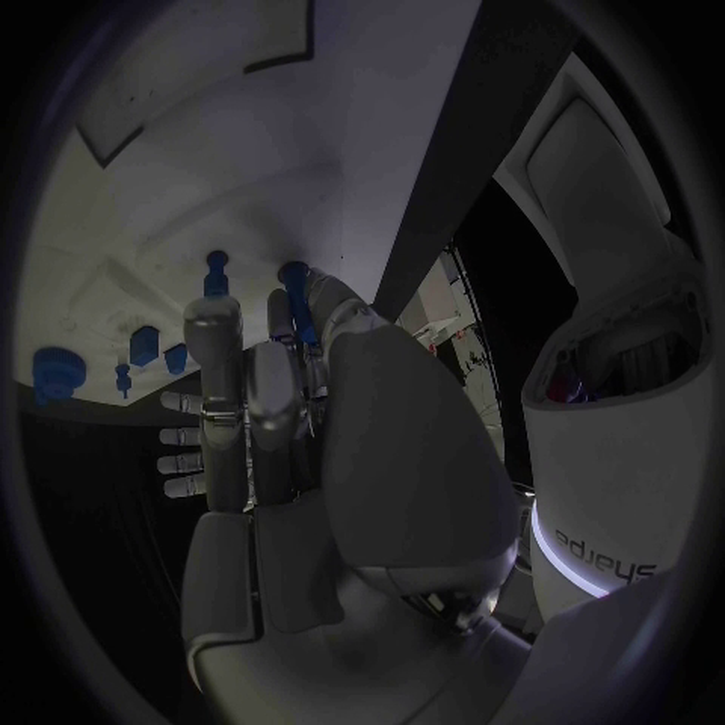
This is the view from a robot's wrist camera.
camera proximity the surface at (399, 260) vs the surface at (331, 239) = The surface at (331, 239)
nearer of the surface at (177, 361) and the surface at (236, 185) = The surface at (236, 185)
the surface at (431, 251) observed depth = 7.4 inches
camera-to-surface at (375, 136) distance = 2.8 inches
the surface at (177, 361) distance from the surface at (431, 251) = 9.7 inches
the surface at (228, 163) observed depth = 2.2 inches
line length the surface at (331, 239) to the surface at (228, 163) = 2.8 inches
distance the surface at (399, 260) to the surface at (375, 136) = 4.5 inches
